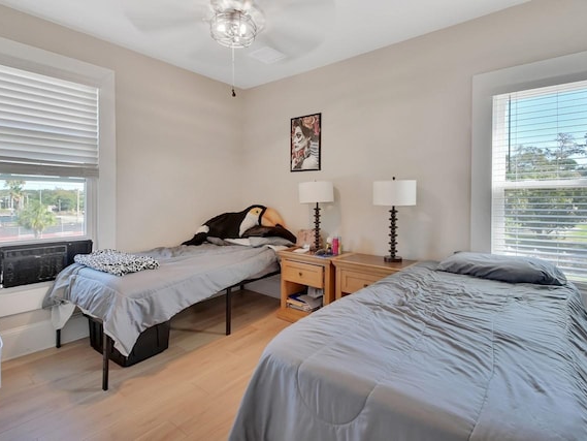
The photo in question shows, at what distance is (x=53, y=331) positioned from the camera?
2644 millimetres

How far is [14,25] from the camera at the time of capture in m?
2.44

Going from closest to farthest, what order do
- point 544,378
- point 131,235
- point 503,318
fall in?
point 544,378 < point 503,318 < point 131,235

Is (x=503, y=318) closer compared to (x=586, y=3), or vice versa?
(x=503, y=318)

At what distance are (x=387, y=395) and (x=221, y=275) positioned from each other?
1.98 m

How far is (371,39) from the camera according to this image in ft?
9.13

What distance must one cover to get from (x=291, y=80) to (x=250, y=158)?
42.7 inches

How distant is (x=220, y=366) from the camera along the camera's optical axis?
2.34 metres

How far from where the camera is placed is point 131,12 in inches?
94.9

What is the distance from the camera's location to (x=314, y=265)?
9.59 ft

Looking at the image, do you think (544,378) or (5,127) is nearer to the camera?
(544,378)

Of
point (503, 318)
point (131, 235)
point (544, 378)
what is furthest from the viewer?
point (131, 235)

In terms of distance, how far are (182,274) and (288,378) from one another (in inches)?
62.8

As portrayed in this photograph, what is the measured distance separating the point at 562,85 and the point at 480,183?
2.66 feet

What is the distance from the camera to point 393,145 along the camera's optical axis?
2880 millimetres

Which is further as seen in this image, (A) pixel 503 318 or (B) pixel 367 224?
(B) pixel 367 224

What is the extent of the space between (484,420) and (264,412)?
68cm

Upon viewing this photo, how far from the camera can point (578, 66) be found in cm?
201

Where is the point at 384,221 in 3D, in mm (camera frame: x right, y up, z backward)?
(862, -10, -2963)

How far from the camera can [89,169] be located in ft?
9.25

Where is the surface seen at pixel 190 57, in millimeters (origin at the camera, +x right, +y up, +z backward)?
(-1019, 1620, -3210)

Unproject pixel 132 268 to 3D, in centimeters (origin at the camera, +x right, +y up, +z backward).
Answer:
(-114, -34, -232)

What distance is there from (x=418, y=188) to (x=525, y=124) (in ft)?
2.90
